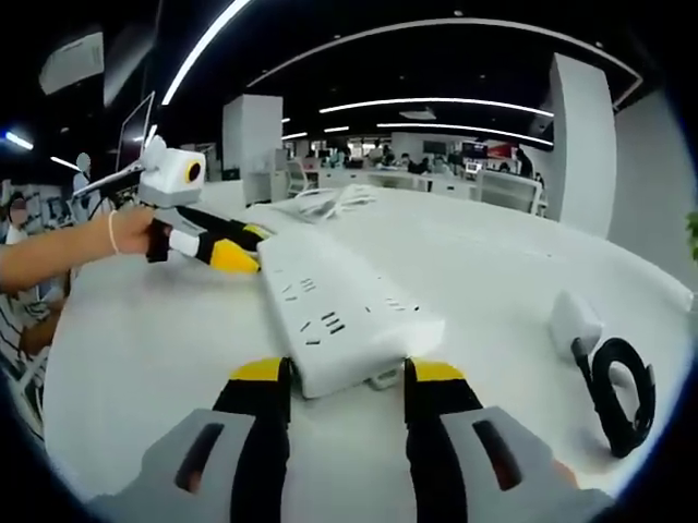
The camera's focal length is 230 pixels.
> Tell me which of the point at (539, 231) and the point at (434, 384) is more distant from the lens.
point at (539, 231)
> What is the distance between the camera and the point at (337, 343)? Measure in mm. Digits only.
113
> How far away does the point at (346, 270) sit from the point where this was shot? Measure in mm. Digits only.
179
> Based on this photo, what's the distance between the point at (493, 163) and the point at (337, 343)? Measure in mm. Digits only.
5273
